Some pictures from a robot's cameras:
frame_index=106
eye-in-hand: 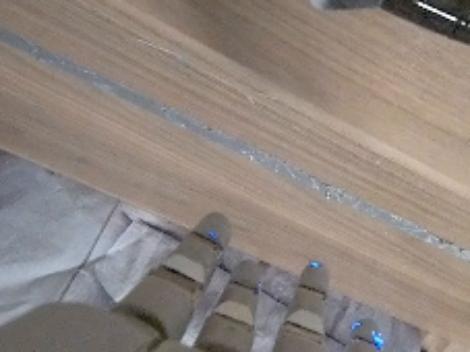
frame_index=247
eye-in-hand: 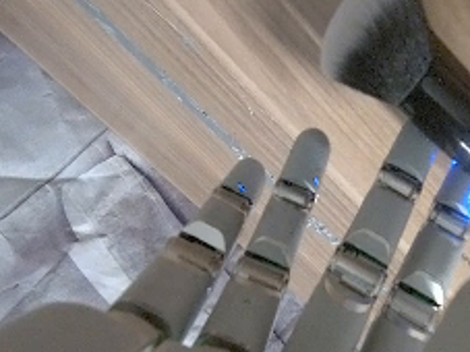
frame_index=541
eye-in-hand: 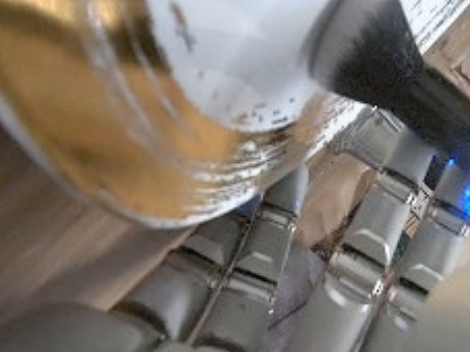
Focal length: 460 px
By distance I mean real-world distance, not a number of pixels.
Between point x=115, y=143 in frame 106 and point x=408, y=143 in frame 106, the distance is two hundred seventy-two millimetres.
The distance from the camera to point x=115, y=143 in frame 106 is four hundred forty-four millimetres.
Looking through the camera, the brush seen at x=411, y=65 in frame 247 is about one hundred twenty-six millimetres away.
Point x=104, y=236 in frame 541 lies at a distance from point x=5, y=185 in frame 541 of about forty-six millimetres.
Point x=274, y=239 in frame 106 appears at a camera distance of five hundred one millimetres.
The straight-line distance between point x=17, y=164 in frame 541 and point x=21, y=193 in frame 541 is eight millimetres.
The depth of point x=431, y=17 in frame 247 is one hundred twenty-nine millimetres.
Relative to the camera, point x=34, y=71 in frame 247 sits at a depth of five hundred seventy-eight millimetres.
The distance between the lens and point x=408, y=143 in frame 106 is two hundred sixty-one millimetres.
